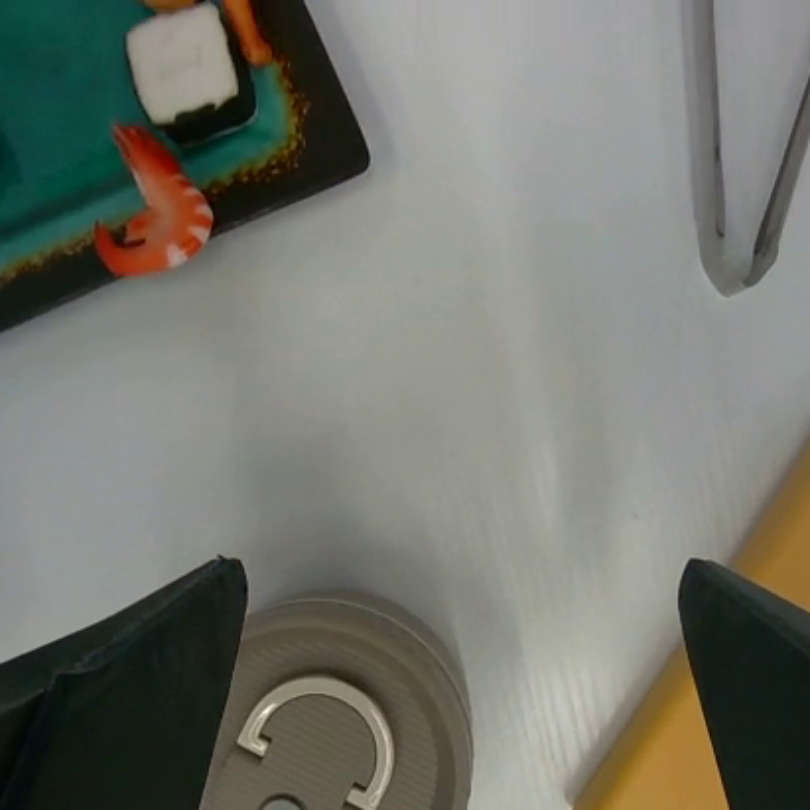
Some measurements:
Which way, and how far, should the hand shift sideways to be centered on the white cube? Use inches. Format: JSON Count right as positive.
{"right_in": -4.2}

Operator check: the orange shrimp left or right of TCP? Format: JSON
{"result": "left"}

How far must I push the gripper forward so the fingertips line up with the orange shrimp? Use inches. Format: JSON
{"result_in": 7.4}

how far do I still have to push forward to be even with the white cube
Use inches. Format: JSON
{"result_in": 9.0}

